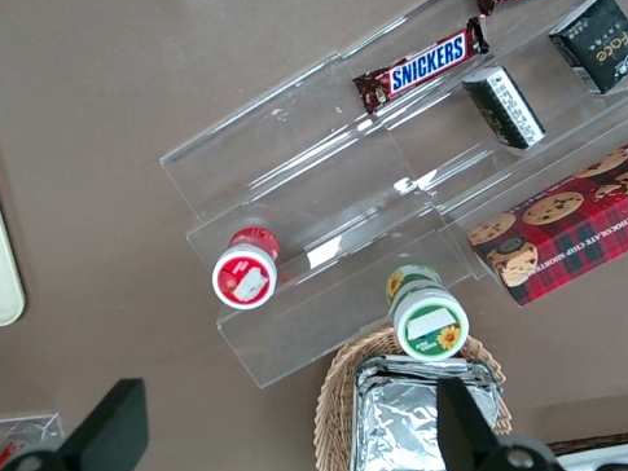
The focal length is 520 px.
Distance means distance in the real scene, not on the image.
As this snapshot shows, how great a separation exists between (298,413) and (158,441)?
187 millimetres

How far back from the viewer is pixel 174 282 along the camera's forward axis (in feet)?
1.98

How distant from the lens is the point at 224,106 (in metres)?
0.55

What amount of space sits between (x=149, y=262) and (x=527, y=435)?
0.53 m

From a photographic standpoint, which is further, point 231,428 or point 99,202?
point 231,428

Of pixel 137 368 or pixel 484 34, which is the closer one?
pixel 484 34

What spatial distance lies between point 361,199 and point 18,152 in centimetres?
37.4

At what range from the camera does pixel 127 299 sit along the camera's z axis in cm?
61.1

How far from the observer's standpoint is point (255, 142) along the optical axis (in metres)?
0.55

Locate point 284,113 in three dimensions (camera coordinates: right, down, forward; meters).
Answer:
(-0.032, -0.131, 0.543)

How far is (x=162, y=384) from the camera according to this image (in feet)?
2.12

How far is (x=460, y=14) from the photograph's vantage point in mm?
515

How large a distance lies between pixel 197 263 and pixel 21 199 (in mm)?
203

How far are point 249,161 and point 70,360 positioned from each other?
1.082 ft

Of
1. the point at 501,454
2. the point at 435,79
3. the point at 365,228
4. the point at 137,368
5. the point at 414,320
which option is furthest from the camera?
the point at 137,368

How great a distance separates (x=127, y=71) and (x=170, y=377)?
0.36m

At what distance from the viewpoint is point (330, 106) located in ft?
1.78

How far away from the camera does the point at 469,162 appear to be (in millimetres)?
560

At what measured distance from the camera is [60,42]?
52.8 centimetres

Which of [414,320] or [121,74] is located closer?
[414,320]

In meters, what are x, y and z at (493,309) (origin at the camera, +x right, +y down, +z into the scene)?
(0.213, 0.088, 0.609)

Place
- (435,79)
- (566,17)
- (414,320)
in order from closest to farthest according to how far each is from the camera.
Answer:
(414,320) < (566,17) < (435,79)

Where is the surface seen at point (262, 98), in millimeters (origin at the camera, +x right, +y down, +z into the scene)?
(-55, -145, 541)
